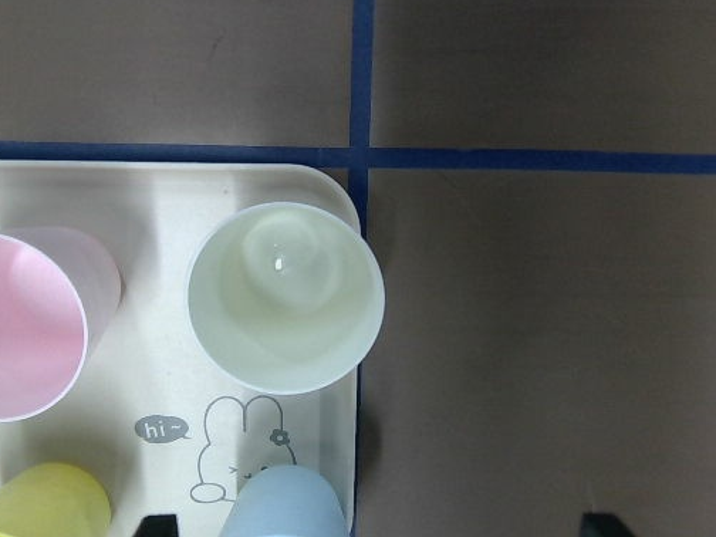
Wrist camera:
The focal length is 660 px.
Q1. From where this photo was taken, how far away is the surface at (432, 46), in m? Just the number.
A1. 0.321

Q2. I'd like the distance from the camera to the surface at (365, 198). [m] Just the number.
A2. 0.333

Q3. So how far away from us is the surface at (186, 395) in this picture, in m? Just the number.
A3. 0.346

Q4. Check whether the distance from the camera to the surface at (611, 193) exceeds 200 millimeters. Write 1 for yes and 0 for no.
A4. 1

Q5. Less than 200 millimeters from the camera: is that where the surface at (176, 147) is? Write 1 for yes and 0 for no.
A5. 0

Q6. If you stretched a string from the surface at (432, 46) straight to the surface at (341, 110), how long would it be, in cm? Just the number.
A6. 5.3

